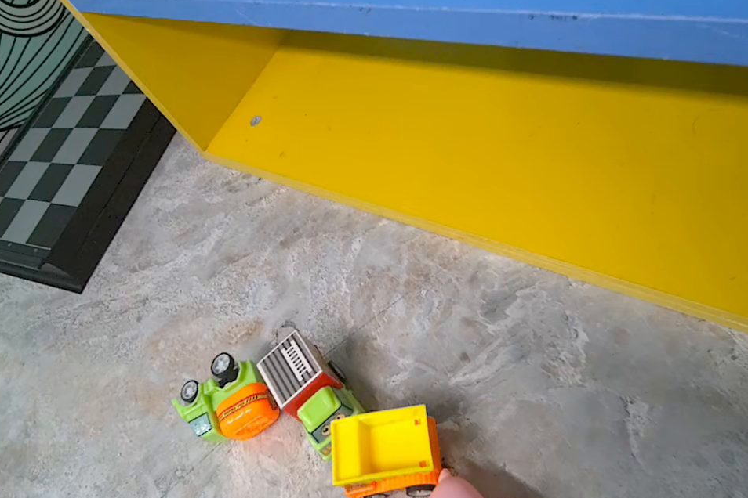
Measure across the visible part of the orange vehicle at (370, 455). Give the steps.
True size ≈ 4.5 cm
Edge pixels: (331, 460), (439, 448)
Size in the image = √((439 - 331)² + (460 - 448)²) = 109 px
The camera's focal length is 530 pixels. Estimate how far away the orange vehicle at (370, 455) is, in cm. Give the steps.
Depth = focal length × true size / size in the image = 530 × 4.5 / 109 = 21.9 cm
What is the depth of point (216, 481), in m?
0.277
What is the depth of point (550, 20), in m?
0.142
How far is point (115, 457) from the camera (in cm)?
31.1
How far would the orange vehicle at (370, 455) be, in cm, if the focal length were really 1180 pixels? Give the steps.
Depth = focal length × true size / size in the image = 1180 × 4.5 / 109 = 48.7 cm
